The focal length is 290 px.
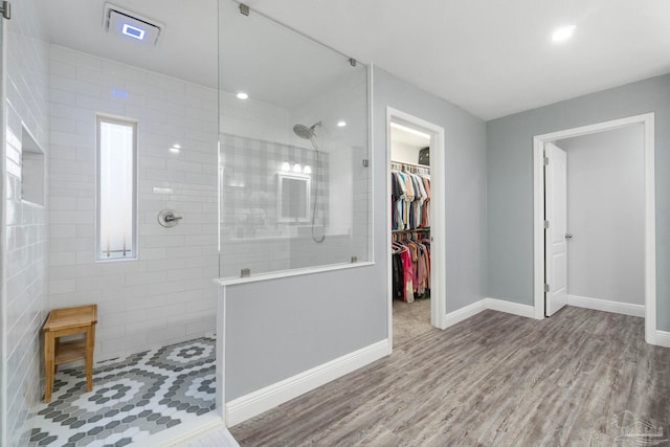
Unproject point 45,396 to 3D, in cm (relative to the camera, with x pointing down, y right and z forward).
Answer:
(113, -189, 192)

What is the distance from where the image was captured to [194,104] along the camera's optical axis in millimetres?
2922

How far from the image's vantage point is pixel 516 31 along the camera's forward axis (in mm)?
2100

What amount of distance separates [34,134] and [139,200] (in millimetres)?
980

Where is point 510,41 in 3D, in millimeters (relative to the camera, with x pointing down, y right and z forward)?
(-1368, 1317, 2205)

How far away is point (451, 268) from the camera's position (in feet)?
11.0

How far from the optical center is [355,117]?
2.46m

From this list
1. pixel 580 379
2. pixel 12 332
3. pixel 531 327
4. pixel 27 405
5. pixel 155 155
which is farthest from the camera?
pixel 531 327

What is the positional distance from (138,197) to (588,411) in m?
3.72

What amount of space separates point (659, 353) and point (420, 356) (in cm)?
211

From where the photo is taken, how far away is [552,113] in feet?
11.2

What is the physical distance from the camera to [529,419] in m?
1.77

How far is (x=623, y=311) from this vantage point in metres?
3.70

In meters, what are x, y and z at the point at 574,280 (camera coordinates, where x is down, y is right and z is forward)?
(0.79, 3.36, 4.12)

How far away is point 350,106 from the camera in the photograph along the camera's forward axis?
2.44 m

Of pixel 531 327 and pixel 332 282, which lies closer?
pixel 332 282

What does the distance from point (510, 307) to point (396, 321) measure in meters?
1.53

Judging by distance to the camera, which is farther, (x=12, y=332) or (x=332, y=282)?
(x=332, y=282)

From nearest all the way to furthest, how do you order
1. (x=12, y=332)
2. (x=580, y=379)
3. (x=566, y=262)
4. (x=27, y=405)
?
1. (x=12, y=332)
2. (x=27, y=405)
3. (x=580, y=379)
4. (x=566, y=262)

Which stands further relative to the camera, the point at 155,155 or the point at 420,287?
the point at 420,287

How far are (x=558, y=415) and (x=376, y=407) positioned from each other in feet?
3.63

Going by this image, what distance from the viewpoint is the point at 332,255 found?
229 centimetres

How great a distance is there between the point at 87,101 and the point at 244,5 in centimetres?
161
